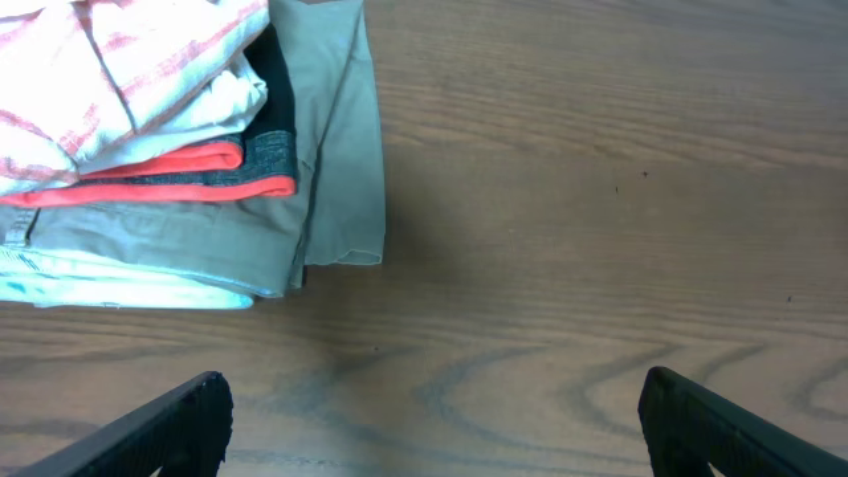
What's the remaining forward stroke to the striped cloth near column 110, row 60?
roughly 14.9 centimetres
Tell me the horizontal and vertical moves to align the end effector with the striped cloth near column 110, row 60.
left 15.1 centimetres / up 6.0 centimetres
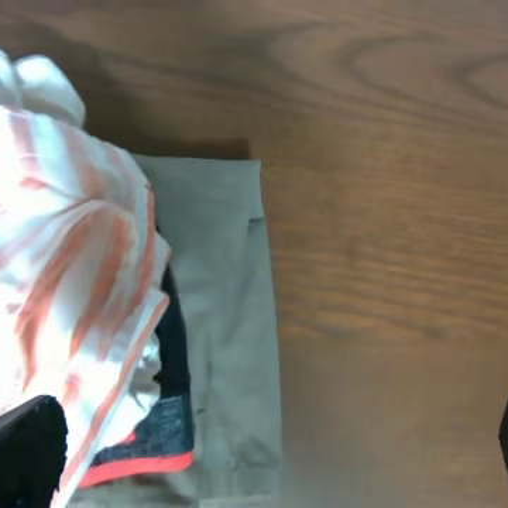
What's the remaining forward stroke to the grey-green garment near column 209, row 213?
roughly 23.6 centimetres
